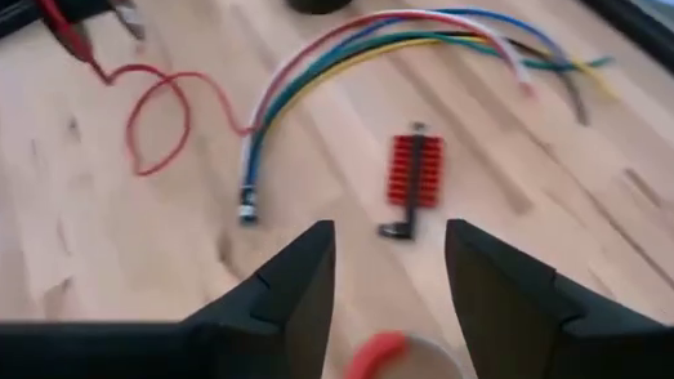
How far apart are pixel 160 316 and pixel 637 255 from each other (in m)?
0.403

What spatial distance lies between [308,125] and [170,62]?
201mm

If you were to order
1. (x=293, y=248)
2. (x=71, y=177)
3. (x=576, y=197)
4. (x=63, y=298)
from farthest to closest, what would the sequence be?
(x=71, y=177)
(x=63, y=298)
(x=576, y=197)
(x=293, y=248)

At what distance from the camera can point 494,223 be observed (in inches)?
13.97

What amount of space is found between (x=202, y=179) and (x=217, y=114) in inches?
3.06

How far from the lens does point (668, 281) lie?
0.313 meters

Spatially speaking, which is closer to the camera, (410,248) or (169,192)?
(410,248)

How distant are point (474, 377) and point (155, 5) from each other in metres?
0.557

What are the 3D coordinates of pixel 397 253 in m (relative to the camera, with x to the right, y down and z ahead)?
(0.052, 0.054, 0.361)

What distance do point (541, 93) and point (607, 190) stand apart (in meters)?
0.108

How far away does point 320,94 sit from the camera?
0.439 meters

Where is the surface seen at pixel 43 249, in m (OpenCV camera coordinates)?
(-0.295, 0.060, 0.431)

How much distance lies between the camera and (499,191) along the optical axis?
0.364m

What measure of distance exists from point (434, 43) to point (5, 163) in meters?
0.500

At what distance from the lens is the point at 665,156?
1.139ft

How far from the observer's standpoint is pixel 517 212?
355 millimetres

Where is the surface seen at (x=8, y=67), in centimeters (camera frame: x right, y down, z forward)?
(-42.5, -15.8, 54.6)

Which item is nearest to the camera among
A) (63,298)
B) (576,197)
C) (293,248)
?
(293,248)

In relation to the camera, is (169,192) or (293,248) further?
(169,192)

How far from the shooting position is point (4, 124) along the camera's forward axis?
0.509 metres

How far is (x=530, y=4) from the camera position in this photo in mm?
432

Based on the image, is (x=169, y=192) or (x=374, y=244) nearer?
(x=374, y=244)

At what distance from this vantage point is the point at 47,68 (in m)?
0.532
